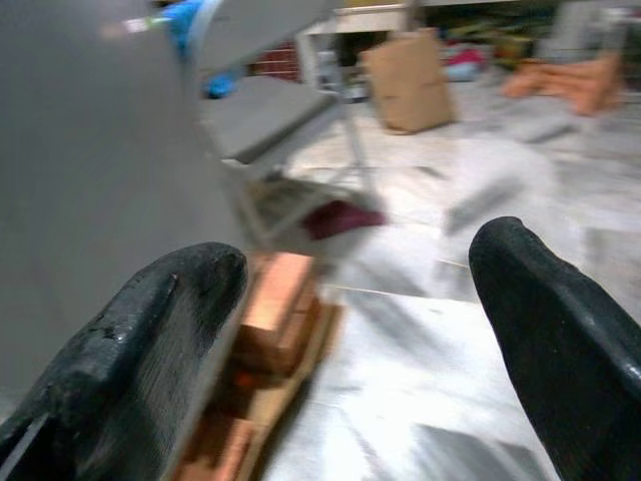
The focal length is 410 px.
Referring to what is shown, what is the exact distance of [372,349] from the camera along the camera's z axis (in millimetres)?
934

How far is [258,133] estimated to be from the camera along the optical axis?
3.060ft

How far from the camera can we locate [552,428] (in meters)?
0.073

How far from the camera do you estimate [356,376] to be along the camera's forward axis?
35.17 inches

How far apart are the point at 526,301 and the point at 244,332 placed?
0.788 m

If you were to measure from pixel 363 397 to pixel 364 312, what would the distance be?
21.7 centimetres

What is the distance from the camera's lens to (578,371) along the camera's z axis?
6.4 centimetres

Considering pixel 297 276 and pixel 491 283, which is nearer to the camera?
pixel 491 283

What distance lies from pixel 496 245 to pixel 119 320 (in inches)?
2.97

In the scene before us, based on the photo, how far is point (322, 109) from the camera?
998mm

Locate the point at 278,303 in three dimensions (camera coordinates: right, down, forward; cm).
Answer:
(-8.5, 13.6, 83.2)

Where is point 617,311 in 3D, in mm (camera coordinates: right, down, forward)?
(47, 12, 64)

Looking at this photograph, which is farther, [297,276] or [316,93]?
[316,93]

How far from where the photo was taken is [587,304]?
65 mm

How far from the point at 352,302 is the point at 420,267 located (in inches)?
8.38

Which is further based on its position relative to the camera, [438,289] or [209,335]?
[438,289]

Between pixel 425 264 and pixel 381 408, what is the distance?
16.30 inches

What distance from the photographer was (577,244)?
3.502 ft

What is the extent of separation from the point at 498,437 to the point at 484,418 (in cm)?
4.0

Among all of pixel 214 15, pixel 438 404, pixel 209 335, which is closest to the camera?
pixel 209 335

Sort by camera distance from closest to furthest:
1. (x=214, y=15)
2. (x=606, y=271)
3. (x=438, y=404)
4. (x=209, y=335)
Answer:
(x=209, y=335) < (x=214, y=15) < (x=438, y=404) < (x=606, y=271)

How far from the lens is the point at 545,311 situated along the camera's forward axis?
0.234ft

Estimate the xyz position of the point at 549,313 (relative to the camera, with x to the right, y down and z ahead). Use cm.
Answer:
(4.0, 1.3, 7.0)
